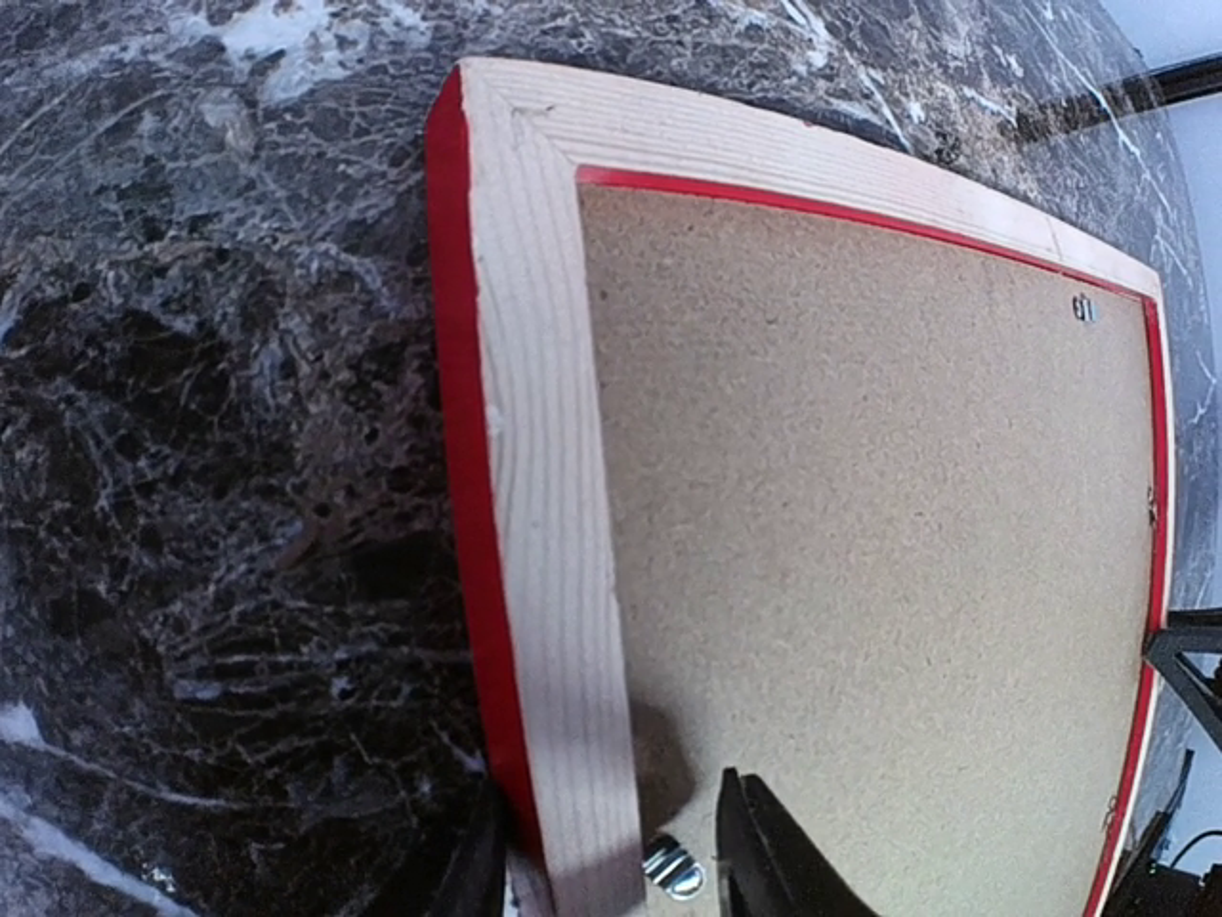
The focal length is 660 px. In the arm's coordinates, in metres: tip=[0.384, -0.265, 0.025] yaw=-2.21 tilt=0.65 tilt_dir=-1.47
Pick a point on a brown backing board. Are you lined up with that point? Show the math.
Brown backing board: at (881, 453)
Spot straight below the gripper: (610, 808)
Error right in the picture ≈ 0.072 m
Error up in the picture ≈ 0.054 m
Picture right, in the arm's axes = (cos(yaw), sin(yaw)) = (cos(-2.21), sin(-2.21)) = (-0.597, -0.803)
Picture up, in the arm's axes = (-sin(yaw), cos(yaw)) = (0.803, -0.597)
Move = error right × picture right + error up × picture up = 0.072 × (-0.597, -0.803) + 0.054 × (0.803, -0.597) = (0.000, -0.090) m
Target = tip + move = (0.384, -0.265) + (0.000, -0.090) = (0.384, -0.355) m
Distance to move = √(0.000² + (-0.090)²) = 0.090 m
Lined up (within 0.02 m)? 0.090 ≥ 0.02, so no
